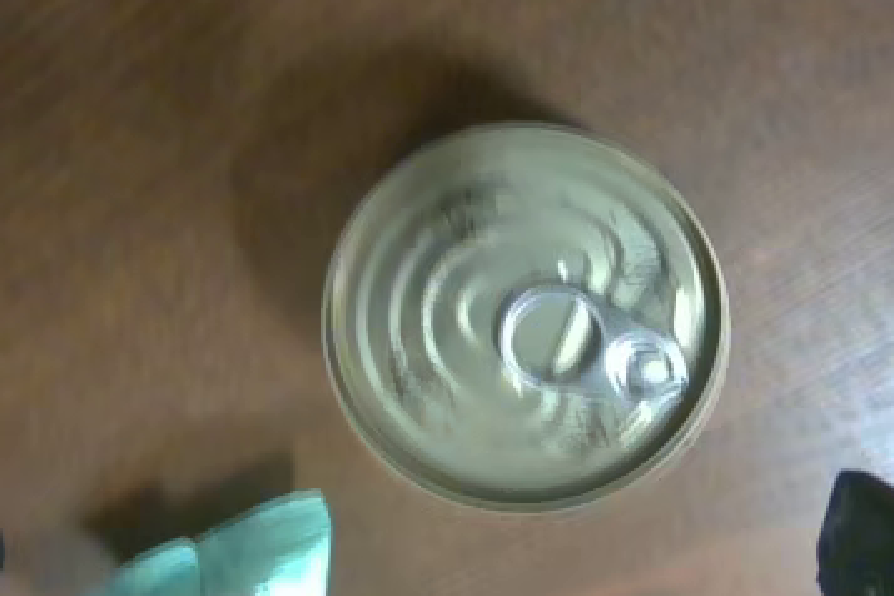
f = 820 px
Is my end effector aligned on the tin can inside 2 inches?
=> yep
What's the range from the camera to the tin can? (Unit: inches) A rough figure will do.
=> 6 inches
